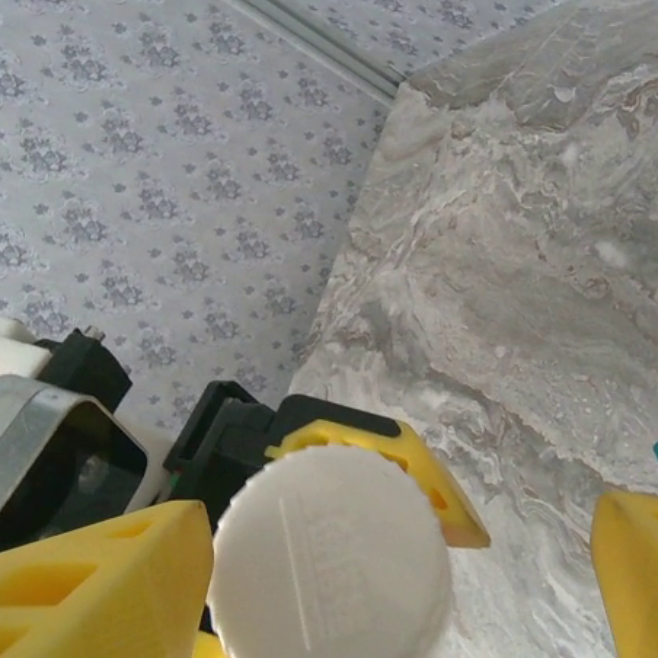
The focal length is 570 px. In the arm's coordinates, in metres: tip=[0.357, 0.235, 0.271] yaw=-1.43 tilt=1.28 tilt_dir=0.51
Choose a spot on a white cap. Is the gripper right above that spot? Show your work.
White cap: pixel (332, 569)
Spot straight below the gripper: (428, 530)
Error right in the picture ≈ -0.013 m
Error up in the picture ≈ -0.005 m
Picture right, in the arm's axes = (cos(yaw), sin(yaw)) = (cos(-1.43), sin(-1.43)) = (0.140, -0.990)
Picture up, in the arm's axes = (-sin(yaw), cos(yaw)) = (0.990, 0.140)
Move = error right · picture right + error up · picture up = -0.013 · (0.140, -0.990) + (-0.005) · (0.990, 0.140) = (-0.007, 0.012) m
Target = tip + move = (0.357, 0.235) + (-0.007, 0.012) = (0.350, 0.247) m
Distance to move = √((-0.007)² + 0.012²) = 0.014 m
Lined up (within 0.02 m)? 0.014 < 0.02, so yes
